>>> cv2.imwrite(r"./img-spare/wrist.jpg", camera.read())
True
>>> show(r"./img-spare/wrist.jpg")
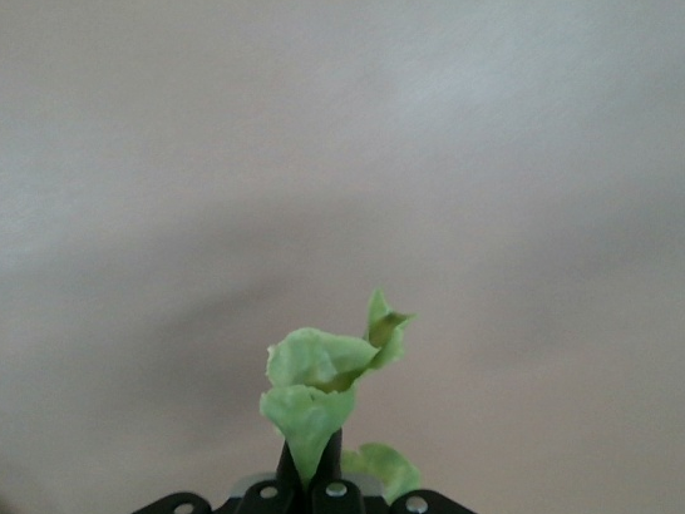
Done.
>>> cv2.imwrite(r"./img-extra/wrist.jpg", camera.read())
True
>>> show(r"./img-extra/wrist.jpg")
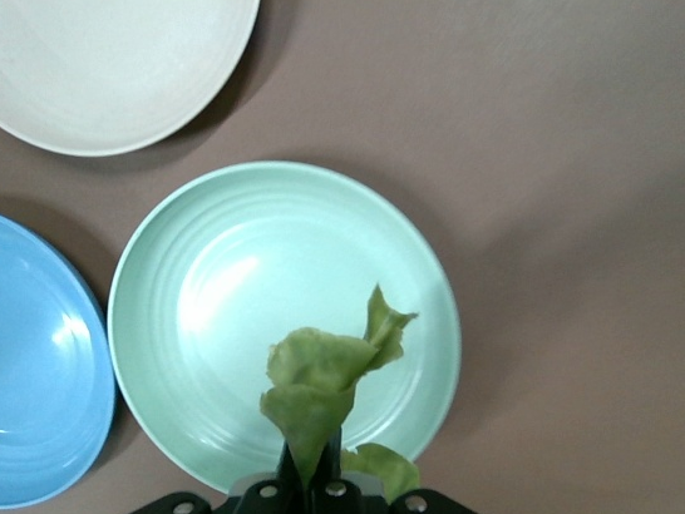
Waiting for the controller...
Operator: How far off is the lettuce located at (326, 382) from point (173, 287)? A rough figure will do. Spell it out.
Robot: one hundred seventy-one millimetres
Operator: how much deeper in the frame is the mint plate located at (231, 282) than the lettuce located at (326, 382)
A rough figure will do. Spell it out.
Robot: one hundred forty-three millimetres
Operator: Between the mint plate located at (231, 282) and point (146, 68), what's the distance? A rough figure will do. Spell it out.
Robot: one hundred twenty-six millimetres
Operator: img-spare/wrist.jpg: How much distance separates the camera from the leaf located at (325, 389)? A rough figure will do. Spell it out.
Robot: one hundred forty-seven millimetres
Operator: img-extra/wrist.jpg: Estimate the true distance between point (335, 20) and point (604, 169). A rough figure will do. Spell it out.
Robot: one hundred fifty-nine millimetres
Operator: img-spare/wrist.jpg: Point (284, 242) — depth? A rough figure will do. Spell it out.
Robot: three hundred sixty-two millimetres
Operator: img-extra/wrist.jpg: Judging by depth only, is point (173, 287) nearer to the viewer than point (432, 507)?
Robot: nope
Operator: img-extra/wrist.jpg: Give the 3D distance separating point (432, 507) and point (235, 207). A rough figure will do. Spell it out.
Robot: one hundred ninety-two millimetres
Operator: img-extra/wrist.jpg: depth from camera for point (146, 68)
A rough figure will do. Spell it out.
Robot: two hundred sixty-six millimetres
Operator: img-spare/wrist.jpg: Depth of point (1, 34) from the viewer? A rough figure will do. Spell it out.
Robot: three hundred thirty-one millimetres
